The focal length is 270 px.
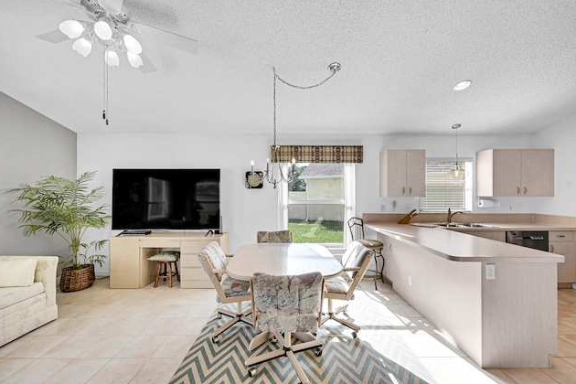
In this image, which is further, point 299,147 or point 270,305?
point 299,147

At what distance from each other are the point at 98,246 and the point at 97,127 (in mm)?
1839

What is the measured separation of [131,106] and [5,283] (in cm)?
229

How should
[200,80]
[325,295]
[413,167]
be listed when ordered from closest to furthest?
[325,295] < [200,80] < [413,167]

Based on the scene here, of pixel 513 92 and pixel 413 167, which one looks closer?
pixel 513 92

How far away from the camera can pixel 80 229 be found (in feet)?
12.4

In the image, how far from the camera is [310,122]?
12.8 feet

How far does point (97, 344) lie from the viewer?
241 centimetres

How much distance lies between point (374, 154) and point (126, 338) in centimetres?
398

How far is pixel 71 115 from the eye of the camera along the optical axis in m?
3.78

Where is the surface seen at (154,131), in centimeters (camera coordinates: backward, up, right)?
(-430, 96, -210)

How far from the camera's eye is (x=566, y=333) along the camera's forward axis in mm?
2560

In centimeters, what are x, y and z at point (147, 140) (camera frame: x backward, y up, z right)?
(-435, 83, -225)

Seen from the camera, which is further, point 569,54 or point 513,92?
point 513,92

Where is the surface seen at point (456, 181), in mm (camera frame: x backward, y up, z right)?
(-4445, 172, 2768)

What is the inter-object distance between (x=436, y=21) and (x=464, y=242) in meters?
1.91

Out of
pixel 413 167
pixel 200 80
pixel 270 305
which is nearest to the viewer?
pixel 270 305

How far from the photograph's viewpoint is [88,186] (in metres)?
4.29

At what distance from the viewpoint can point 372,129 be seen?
4.16m

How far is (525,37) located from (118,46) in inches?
132

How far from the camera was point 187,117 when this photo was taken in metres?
3.81

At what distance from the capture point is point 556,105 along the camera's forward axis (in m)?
3.49

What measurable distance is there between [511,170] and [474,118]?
100cm
